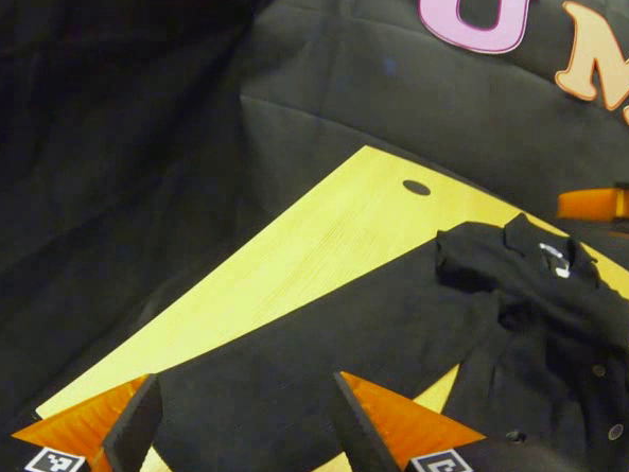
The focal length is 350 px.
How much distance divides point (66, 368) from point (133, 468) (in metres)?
0.66

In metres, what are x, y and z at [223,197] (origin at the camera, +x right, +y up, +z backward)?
(-0.270, 0.131, -0.972)

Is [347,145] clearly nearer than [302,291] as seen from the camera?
No

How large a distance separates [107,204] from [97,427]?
0.56 m

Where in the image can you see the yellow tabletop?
[314,237]

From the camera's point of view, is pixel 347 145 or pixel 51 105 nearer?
pixel 51 105

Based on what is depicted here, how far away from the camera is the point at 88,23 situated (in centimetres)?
29.3

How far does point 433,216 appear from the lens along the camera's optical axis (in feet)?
1.53

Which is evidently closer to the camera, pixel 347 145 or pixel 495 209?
pixel 495 209

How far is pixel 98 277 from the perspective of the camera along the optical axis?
552 millimetres

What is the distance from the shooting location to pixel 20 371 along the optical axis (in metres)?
0.38

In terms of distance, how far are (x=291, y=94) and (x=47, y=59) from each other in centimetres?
64.3

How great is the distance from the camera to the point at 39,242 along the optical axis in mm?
385

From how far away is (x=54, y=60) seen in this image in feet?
0.92

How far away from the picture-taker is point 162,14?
1.354ft

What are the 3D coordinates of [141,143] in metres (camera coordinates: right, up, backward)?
(-0.315, 0.200, -0.544)

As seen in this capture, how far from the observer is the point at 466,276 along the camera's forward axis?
0.33m

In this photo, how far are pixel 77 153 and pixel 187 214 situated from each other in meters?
0.42
